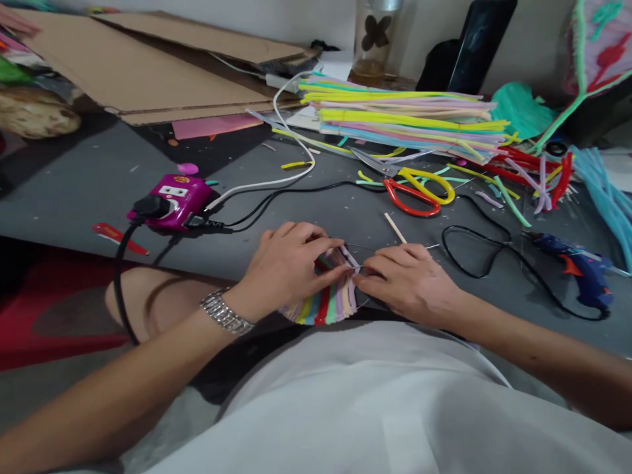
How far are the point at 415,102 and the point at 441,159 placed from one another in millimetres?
129

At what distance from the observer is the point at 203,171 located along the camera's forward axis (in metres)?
0.366

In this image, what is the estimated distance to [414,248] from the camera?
227mm

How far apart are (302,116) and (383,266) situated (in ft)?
1.261

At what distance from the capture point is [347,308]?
0.259 meters

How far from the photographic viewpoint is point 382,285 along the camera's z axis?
0.703 ft

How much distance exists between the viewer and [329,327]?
300mm

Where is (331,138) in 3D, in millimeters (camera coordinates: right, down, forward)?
(31, -235, 386)

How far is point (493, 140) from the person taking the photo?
0.305 metres

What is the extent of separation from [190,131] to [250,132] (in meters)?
0.098

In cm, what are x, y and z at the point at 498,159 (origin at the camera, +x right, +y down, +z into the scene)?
(32.6, -18.4, 33.8)

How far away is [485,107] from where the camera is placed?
0.324 metres

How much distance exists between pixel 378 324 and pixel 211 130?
19.61 inches

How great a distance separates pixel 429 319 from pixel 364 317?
134 millimetres

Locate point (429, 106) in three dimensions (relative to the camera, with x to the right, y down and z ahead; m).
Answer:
(0.194, -0.293, 0.337)

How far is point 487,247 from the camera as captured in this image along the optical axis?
0.281m

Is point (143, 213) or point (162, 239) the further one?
point (162, 239)

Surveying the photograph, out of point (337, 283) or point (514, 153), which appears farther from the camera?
point (514, 153)

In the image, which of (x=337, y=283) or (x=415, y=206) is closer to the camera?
(x=337, y=283)

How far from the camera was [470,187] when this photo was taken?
0.329 meters

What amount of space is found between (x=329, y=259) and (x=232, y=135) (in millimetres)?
337
